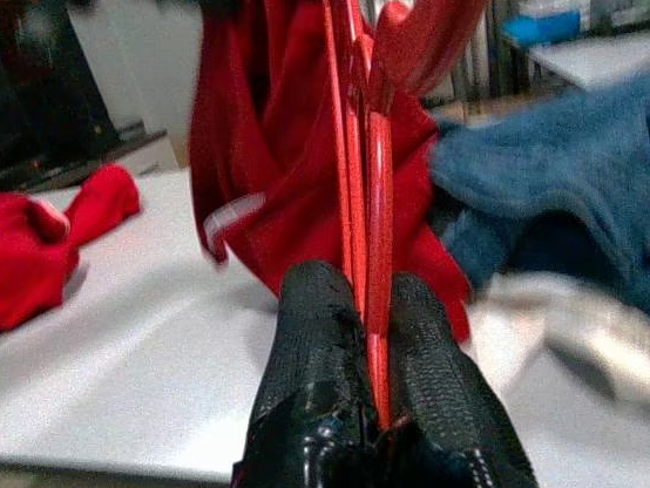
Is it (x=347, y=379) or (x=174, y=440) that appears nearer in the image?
(x=347, y=379)

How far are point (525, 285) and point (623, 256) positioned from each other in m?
0.051

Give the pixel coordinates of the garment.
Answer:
(263,149)

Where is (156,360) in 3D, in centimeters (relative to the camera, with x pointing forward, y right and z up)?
(35.1, -12.6, -8.7)

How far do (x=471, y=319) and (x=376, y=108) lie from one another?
0.225 metres

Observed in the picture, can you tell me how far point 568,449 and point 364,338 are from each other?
19.1 cm

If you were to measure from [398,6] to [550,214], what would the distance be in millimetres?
209

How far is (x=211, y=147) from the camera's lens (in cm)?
28.5

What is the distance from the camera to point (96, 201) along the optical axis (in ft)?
2.340

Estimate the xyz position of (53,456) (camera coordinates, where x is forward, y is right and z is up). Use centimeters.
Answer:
(28.2, -16.4, -12.8)

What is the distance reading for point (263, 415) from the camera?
0.059 meters

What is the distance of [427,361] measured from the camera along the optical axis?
6.5 cm

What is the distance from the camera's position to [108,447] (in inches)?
10.98

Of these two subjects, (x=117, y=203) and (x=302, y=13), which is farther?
(x=117, y=203)

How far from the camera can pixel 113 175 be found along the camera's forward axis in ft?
2.481

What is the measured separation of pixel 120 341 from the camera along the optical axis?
0.390 metres

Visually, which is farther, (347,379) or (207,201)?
(207,201)

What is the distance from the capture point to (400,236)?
259 millimetres
